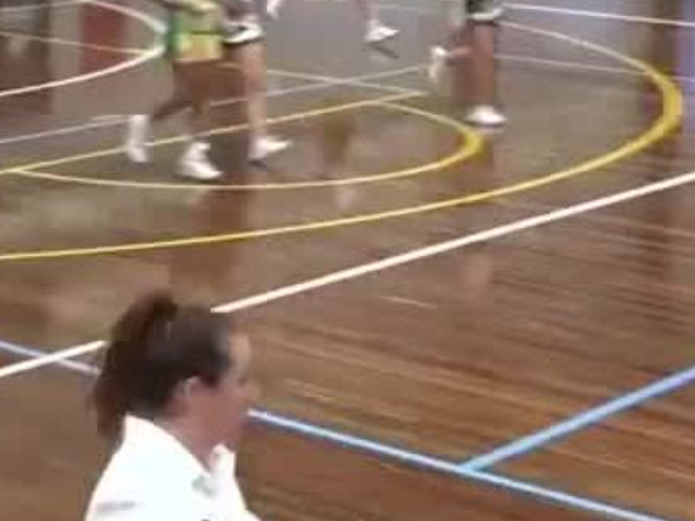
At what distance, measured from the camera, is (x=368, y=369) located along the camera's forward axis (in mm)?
9183

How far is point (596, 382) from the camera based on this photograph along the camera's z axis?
9.05 meters

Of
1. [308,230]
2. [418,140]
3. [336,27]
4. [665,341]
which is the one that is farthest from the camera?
[336,27]

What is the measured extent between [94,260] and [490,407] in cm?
294

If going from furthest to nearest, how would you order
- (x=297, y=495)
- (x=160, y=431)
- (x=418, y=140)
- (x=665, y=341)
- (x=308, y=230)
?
(x=418, y=140) > (x=308, y=230) > (x=665, y=341) > (x=297, y=495) > (x=160, y=431)

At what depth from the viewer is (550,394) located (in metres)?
8.86

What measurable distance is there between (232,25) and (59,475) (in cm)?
561

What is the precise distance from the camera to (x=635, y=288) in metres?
10.6

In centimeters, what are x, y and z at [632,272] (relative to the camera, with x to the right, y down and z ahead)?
(146, 6, 1092)

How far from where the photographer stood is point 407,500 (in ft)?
25.0

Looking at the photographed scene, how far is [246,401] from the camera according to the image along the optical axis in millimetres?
3555

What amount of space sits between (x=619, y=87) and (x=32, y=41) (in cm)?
521

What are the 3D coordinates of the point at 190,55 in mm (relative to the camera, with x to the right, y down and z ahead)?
(-950, -1237, 12663)

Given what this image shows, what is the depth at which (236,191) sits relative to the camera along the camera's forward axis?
12576 millimetres

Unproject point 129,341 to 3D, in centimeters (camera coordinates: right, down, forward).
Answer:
(-36, 13, 350)

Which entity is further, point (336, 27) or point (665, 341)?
point (336, 27)

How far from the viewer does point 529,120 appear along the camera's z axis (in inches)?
597

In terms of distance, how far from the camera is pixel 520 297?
409 inches

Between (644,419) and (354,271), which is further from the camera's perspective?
(354,271)

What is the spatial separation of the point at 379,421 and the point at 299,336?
1.26m

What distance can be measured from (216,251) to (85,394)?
98.6 inches

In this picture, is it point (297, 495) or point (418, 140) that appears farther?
point (418, 140)

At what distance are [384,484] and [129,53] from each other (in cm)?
1051
